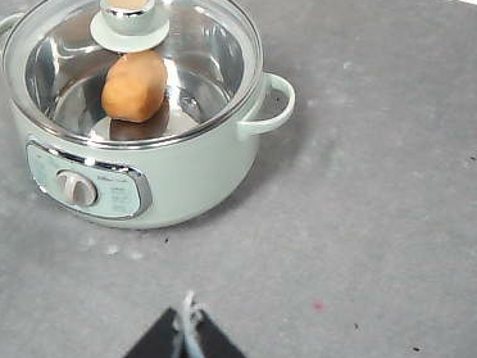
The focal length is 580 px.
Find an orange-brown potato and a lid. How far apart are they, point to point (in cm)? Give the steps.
Orange-brown potato: at (135, 85), depth ≈ 56.1 cm
Lid: at (192, 25), depth ≈ 58.1 cm
Offset in the image plane ≈ 8.6 cm
Depth offset = 58.1 - 56.1 = 2.0 cm
Total distance = √(offset in the image plane² + depth offset²) = √(8.6² + 2.0²) = 8.8 cm
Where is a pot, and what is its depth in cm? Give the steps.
Location: (192, 180)
Edge pixels: (21, 137), (261, 60)
Span in pixels = √((261 - 21)² + (137 - 60)²) = 252 px
True span ≈ 22.9 cm
Depth = focal length × true span / span in pixels = 580 × 22.9 / 252 = 52.7 cm
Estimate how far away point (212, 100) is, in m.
0.616
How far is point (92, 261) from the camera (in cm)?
55.8
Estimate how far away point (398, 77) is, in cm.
70.3
